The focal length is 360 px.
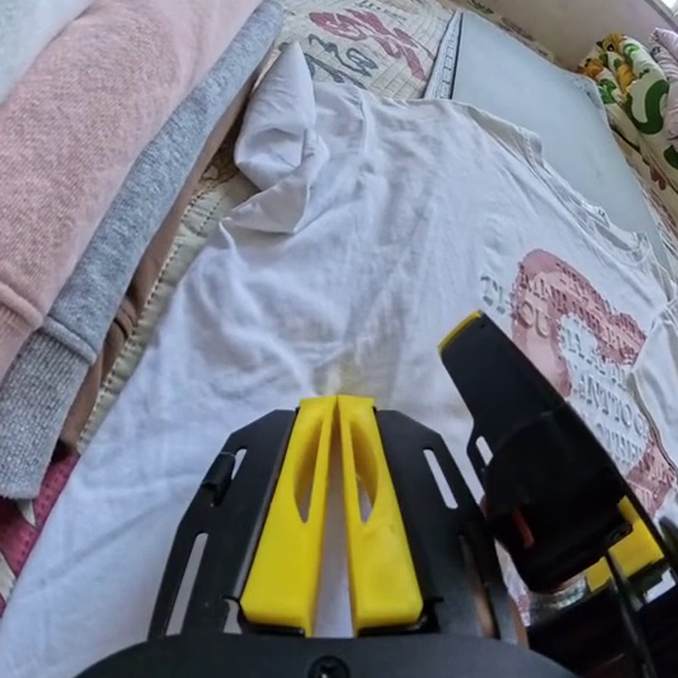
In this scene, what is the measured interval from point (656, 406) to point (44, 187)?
0.541 meters

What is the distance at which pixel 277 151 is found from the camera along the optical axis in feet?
0.969

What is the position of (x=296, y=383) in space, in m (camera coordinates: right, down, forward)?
(-0.026, 0.027, 0.217)

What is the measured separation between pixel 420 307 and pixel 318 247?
0.288 ft

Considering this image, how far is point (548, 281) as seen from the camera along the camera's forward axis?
31.9 centimetres

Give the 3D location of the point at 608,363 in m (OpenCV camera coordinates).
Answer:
(0.278, 0.016, 0.310)

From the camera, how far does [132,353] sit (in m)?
0.200

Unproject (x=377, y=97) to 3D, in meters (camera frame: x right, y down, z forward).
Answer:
(0.048, -0.309, 0.406)

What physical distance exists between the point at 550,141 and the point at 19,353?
0.732 metres

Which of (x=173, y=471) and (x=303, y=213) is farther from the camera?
(x=303, y=213)

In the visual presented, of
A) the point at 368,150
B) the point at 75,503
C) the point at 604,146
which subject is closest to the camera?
the point at 75,503

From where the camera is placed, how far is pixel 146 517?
0.507 feet

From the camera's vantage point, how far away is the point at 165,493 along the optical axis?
0.165 metres

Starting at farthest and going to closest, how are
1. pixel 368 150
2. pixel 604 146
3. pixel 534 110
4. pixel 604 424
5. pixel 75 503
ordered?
1. pixel 604 146
2. pixel 534 110
3. pixel 368 150
4. pixel 604 424
5. pixel 75 503

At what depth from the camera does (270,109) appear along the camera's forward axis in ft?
0.959

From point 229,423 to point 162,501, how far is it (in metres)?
0.058

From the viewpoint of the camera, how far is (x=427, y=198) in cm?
30.6

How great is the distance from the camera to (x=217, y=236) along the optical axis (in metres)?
0.231

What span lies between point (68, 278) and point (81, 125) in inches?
2.67

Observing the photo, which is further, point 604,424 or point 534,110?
point 534,110

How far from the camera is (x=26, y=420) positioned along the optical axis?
121 mm

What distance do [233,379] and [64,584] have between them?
151 millimetres

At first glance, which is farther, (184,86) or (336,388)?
(336,388)
